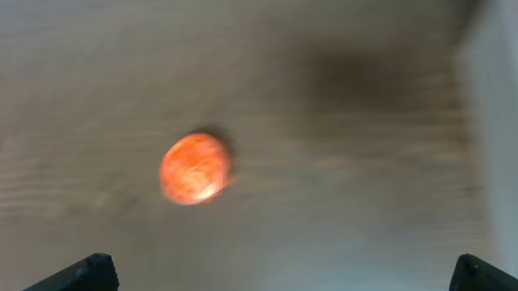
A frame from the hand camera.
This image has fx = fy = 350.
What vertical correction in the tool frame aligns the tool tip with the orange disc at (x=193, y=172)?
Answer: Down: 2.6 in.
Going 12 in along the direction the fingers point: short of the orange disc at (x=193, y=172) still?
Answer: No.
